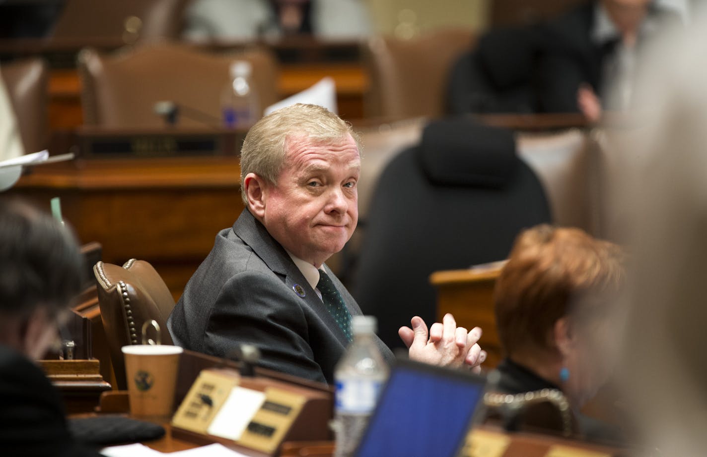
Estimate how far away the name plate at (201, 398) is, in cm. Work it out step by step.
Edges: (224, 370), (185, 430)
Actual span ≈ 9.9 cm
Apparent span = √((224 - 185)² + (430 - 370)²) = 72 px
Focal length ≈ 3440 px
Depth = focal length × actual span / apparent span = 3440 × 9.9 / 72 = 473.0 cm
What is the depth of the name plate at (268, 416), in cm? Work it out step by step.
Edges: (288, 390), (255, 450)
Actual span ≈ 9.2 cm
Apparent span = √((288 - 255)² + (450 - 390)²) = 68 px
Depth = focal length × actual span / apparent span = 3440 × 9.2 / 68 = 465.4 cm
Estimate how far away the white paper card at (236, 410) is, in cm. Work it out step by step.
Edges: (251, 389), (221, 437)
Actual span ≈ 7.8 cm
Apparent span = √((251 - 221)² + (437 - 389)²) = 57 px
Depth = focal length × actual span / apparent span = 3440 × 7.8 / 57 = 470.7 cm
